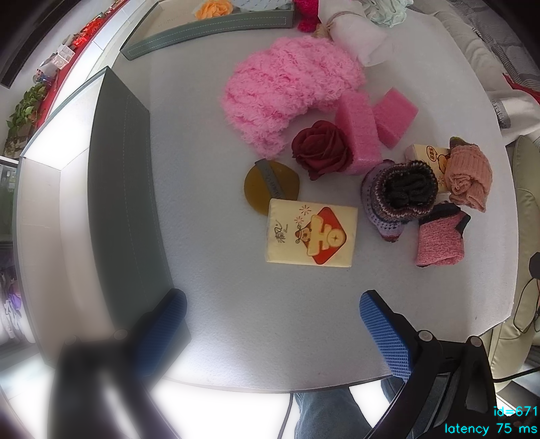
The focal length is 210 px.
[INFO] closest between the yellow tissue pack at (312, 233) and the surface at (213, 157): The yellow tissue pack at (312, 233)
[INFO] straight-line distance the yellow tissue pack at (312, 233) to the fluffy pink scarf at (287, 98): 11.8 cm
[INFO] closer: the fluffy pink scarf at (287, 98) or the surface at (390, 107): The fluffy pink scarf at (287, 98)
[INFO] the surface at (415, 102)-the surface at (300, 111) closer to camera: The surface at (300, 111)
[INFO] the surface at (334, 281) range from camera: 19.4 cm
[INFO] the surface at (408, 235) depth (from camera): 19.3 cm
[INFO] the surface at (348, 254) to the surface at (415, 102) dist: 24.5 cm
